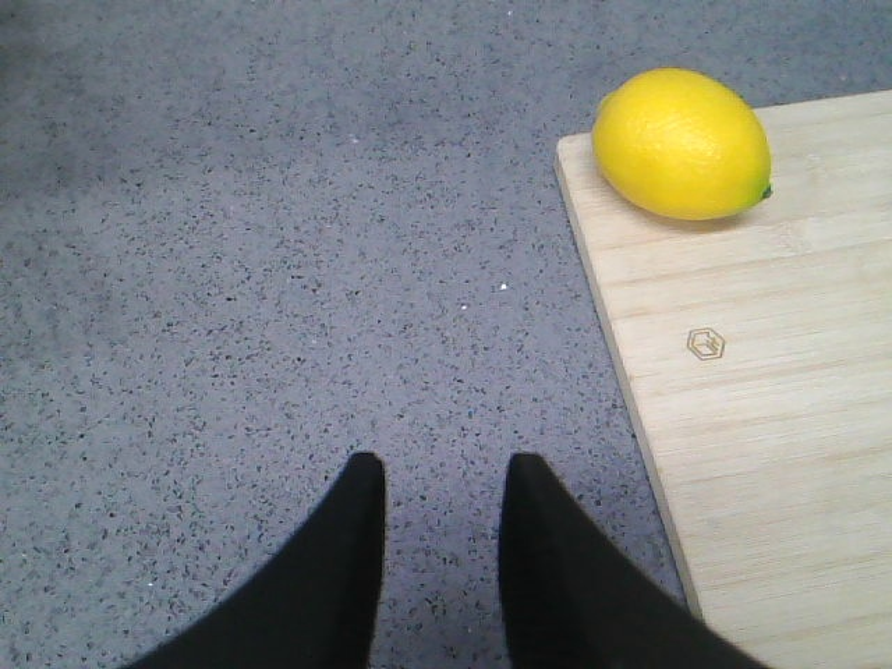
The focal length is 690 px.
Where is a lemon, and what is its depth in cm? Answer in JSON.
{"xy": [682, 145], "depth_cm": 30.9}
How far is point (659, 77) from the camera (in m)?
0.322
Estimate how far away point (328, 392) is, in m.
0.335
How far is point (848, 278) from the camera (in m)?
0.335
